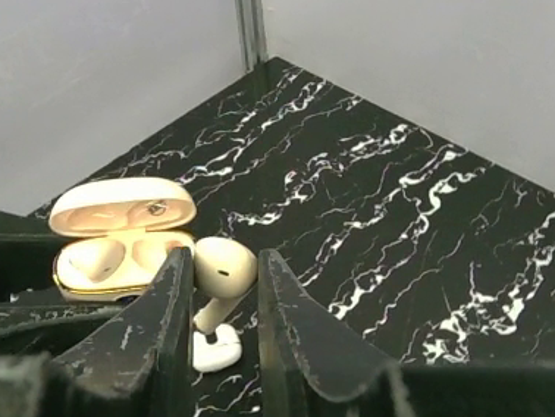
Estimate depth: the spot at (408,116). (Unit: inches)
About 32.5 inches
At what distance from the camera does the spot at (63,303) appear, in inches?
About 8.1 inches
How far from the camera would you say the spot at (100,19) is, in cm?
About 73.1 centimetres
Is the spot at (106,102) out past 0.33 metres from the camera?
Yes
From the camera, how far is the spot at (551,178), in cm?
About 71.8 centimetres
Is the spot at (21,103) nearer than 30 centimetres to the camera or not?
No
